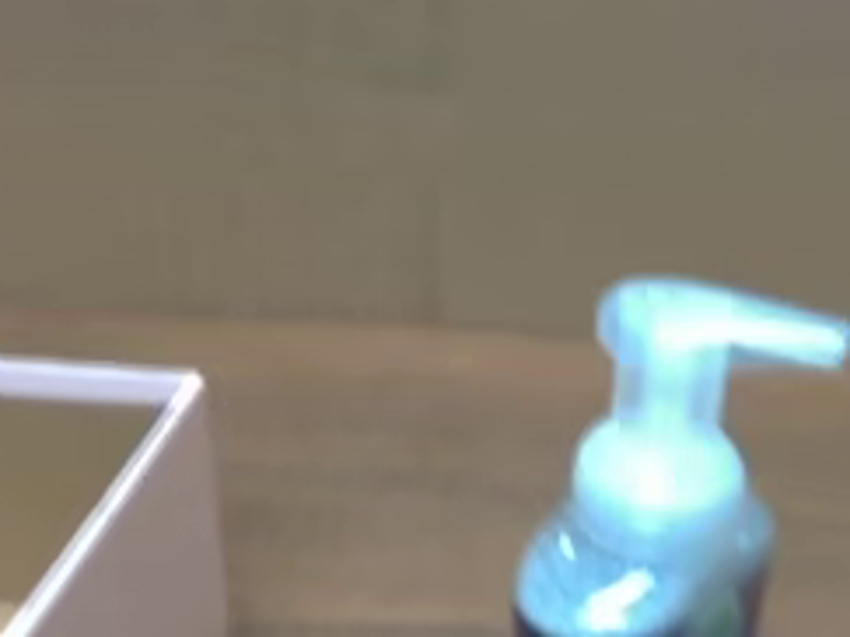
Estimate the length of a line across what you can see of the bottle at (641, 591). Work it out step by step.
True span ≈ 6.0 cm
Opposite edges: (527, 560), (753, 623)
Span in the image = √((753 - 527)² + (623 - 560)²) = 235 px
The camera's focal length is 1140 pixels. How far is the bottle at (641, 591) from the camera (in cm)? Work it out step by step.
Depth = focal length · true span / span in the image = 1140 · 6.0 / 235 = 29.1 cm
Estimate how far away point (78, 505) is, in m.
0.396
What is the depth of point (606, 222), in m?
0.605
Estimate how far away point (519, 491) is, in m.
0.495
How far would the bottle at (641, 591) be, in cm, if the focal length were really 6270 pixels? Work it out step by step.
Depth = focal length · true span / span in the image = 6270 · 6.0 / 235 = 160.1 cm
